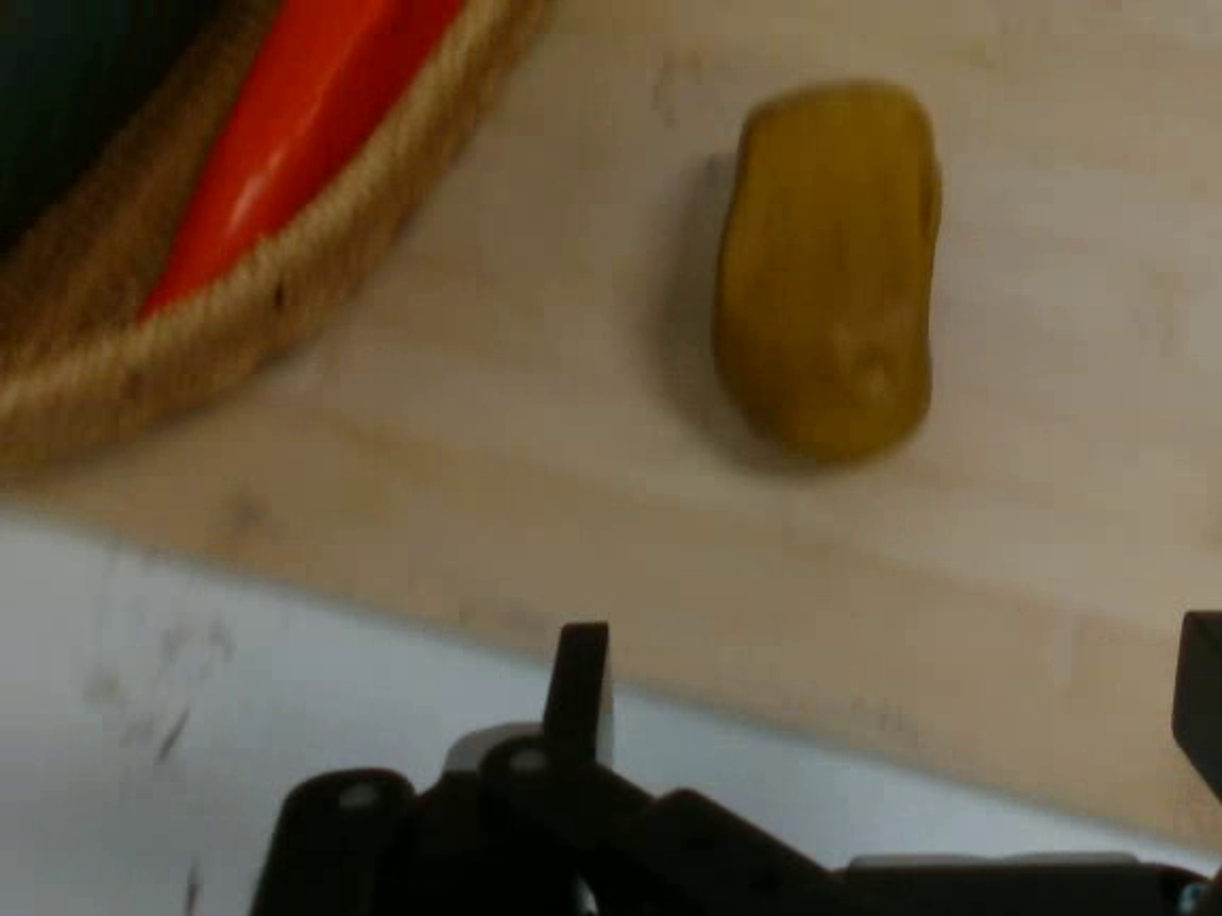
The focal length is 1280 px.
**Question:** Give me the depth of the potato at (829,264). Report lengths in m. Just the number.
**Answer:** 0.288

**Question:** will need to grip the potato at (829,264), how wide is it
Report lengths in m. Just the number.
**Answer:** 0.049

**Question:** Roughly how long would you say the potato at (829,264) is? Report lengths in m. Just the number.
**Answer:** 0.091

